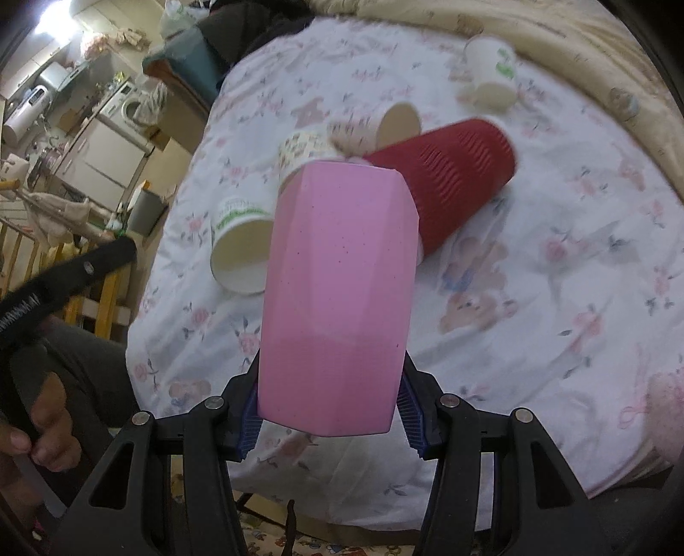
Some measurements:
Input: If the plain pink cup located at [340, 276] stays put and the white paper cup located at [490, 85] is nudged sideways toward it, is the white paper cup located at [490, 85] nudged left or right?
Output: left
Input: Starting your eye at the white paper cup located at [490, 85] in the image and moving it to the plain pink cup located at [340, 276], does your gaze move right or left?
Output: left
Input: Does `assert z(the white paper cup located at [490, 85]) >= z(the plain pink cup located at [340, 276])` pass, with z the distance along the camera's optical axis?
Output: yes
